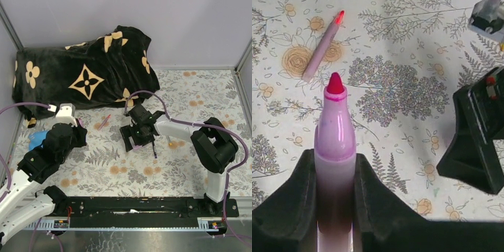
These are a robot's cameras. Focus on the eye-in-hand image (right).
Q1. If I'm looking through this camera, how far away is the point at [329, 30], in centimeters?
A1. about 38.7 cm

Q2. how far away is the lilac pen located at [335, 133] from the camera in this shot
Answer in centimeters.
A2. about 10.3 cm

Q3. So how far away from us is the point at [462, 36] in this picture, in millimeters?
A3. about 453 mm

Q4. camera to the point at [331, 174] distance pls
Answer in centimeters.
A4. about 11.0 cm

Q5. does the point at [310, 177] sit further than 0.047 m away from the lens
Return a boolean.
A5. true

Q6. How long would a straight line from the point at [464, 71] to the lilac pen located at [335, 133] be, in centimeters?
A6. about 36.8 cm

